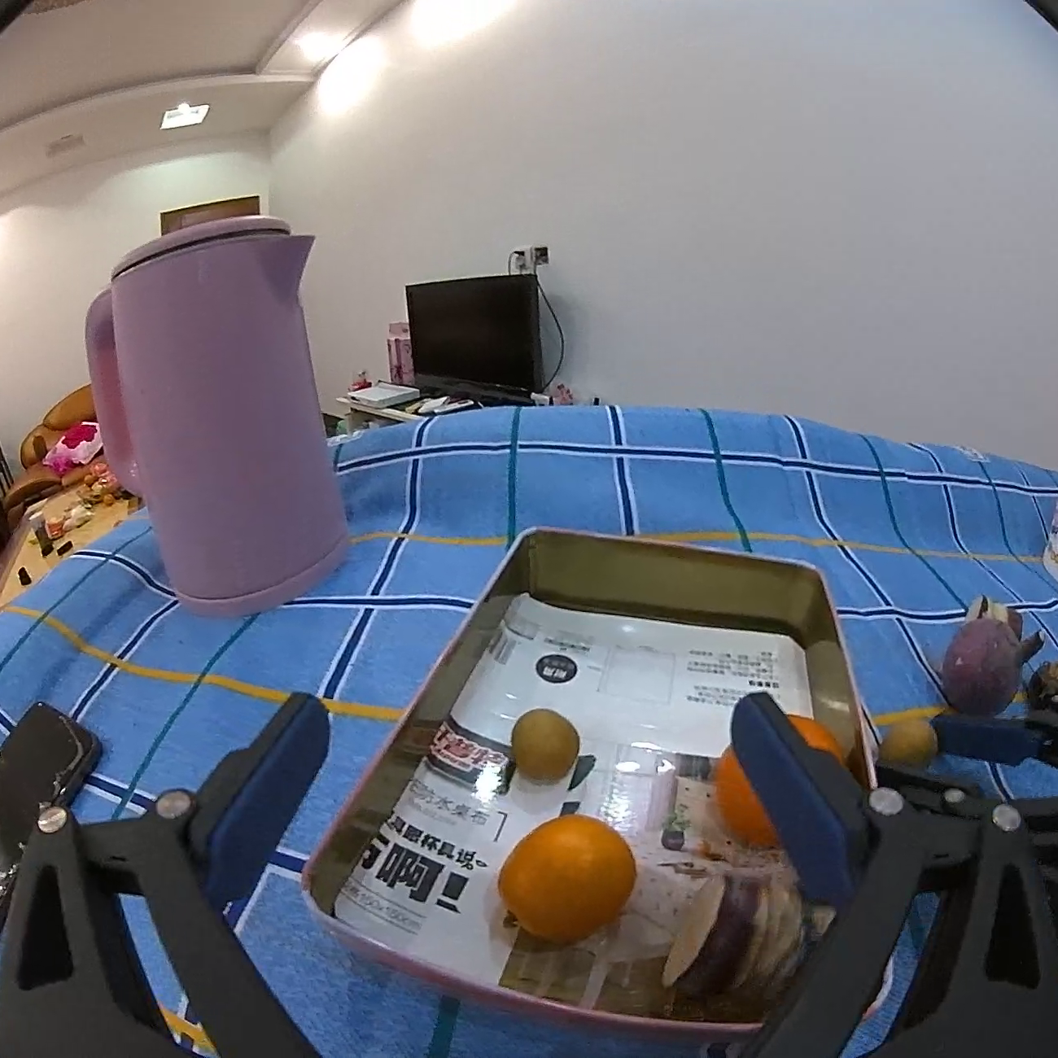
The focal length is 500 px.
In this wrist-camera shot, is the tall pink kettle seen at (196, 336) to the right or the left of the small yellow-green fruit seen at (544, 740)? left
Would the gripper, opening to 59 mm, be wide enough for the small yellow-green fruit seen at (544, 740)? Write 1 for yes and 0 for no. 1
Toward the tall pink kettle seen at (196, 336), does the small yellow-green fruit seen at (544, 740) need to move up or down in the image? up
